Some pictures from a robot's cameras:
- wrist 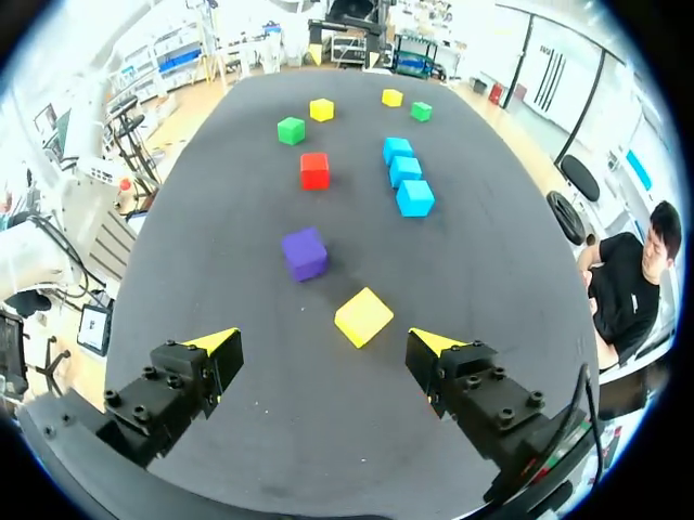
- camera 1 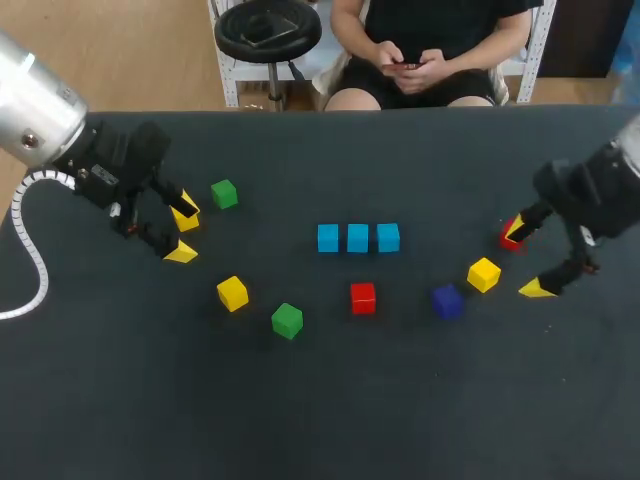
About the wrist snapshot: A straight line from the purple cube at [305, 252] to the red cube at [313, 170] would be 10.4 cm long.
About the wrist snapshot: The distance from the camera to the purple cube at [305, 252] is 18.0 cm.
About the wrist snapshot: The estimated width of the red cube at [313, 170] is 3.0 cm.
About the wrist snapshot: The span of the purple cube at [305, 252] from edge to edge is 3.3 cm.
